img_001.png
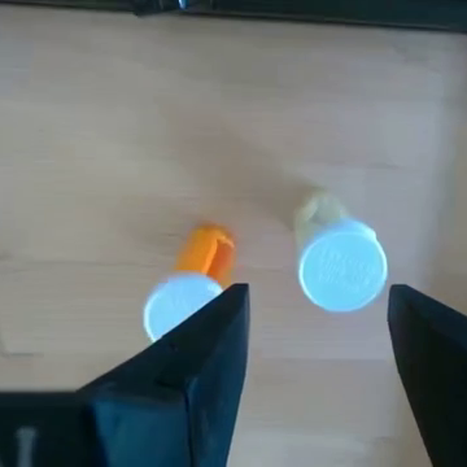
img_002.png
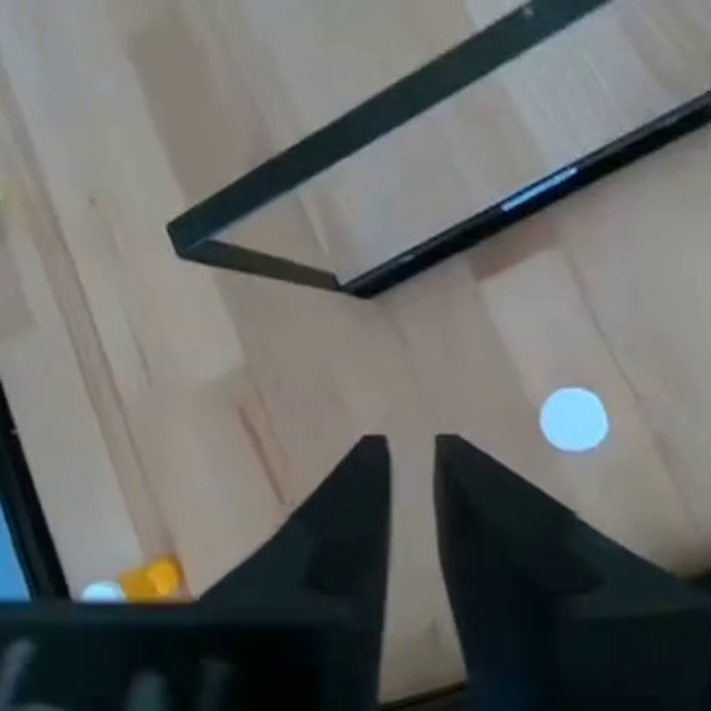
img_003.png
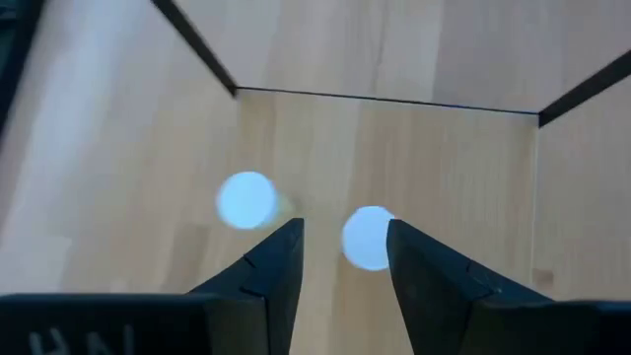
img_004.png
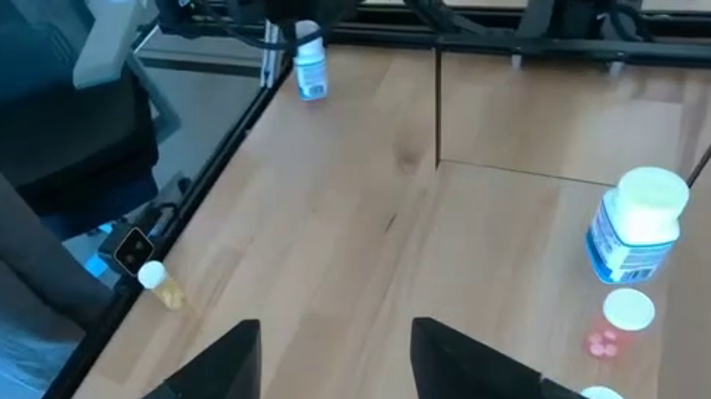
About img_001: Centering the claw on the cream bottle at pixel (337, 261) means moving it 0.6cm to the right and 0.5cm up.
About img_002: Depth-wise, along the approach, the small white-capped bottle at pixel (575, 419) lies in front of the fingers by 19.2cm.
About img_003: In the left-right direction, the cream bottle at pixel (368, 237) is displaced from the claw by 1.1cm to the right.
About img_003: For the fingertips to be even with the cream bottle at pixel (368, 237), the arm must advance 2.5cm.
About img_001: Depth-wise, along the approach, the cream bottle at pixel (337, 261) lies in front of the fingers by 1.4cm.
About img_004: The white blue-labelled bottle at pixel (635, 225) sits 30.1cm from the gripper's fingertips.
